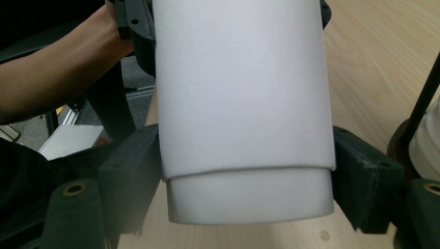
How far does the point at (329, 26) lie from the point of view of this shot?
32.6 centimetres

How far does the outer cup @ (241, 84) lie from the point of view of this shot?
7.1 centimetres

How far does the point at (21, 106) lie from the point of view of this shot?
27.4 centimetres

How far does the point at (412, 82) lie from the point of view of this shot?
22.9 centimetres

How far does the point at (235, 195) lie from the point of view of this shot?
6.7 centimetres

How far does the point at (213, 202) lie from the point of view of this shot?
6.9 centimetres

